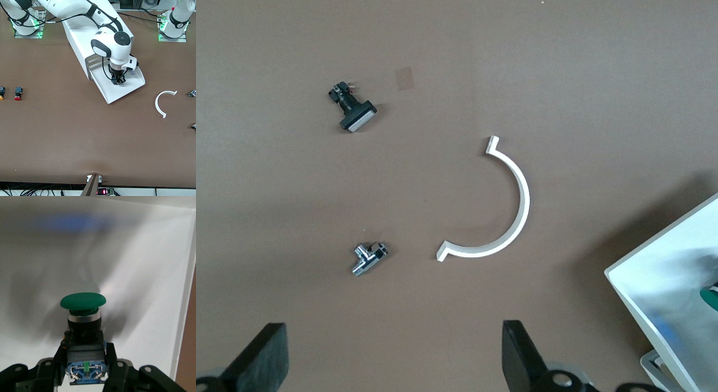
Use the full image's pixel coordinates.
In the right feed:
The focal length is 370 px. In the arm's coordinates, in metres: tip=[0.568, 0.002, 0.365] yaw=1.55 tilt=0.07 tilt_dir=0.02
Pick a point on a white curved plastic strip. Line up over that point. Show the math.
White curved plastic strip: pixel (524, 208)
Spot straight below the gripper: (412, 195)
Error right in the image: about 0.158 m
Error up in the image: about -0.020 m
Image right, in the arm's axes = (cos(yaw), sin(yaw)) = (cos(1.55), sin(1.55)) = (0.021, 1.000)
Image up, in the arm's axes = (-sin(yaw), cos(yaw)) = (-1.000, 0.021)
Move = error right * image right + error up * image up = 0.158 * (0.021, 1.000) + (-0.020) * (-1.000, 0.021) = (0.023, 0.158) m
Target = tip + move = (0.568, 0.002) + (0.023, 0.158) = (0.591, 0.160) m
Length of the move = sqrt(0.023^2 + 0.158^2) = 0.160 m
Lined up to begin with (within 0.02 m)? 0.160 >= 0.02, so no
